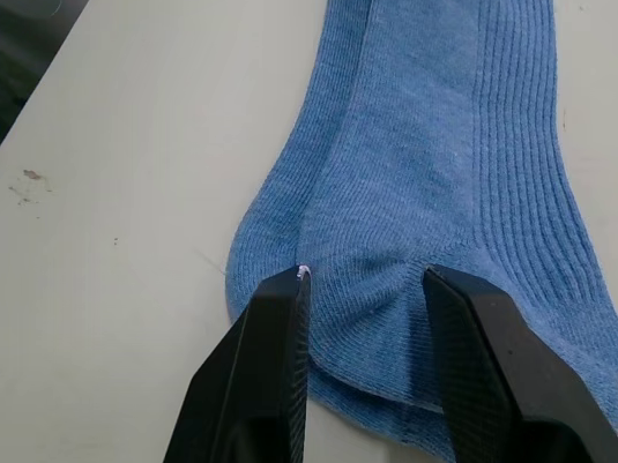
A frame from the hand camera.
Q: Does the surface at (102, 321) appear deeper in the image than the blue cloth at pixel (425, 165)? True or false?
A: False.
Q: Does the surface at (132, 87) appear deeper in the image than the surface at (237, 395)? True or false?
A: True.
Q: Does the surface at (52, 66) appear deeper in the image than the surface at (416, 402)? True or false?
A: True.
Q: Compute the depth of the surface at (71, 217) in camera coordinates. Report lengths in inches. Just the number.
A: 4.2
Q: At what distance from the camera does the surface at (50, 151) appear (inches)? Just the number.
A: 4.4
